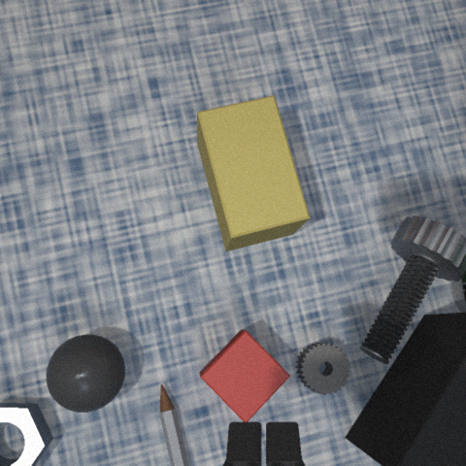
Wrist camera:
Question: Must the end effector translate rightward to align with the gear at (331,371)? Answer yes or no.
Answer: yes

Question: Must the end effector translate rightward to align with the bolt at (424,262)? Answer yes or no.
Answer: yes

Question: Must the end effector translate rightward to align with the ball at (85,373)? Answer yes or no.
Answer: no

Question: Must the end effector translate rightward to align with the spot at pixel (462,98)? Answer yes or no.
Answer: yes

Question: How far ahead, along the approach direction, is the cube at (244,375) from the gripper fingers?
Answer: 0.146 m

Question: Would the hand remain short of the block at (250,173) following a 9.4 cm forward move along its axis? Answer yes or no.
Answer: yes

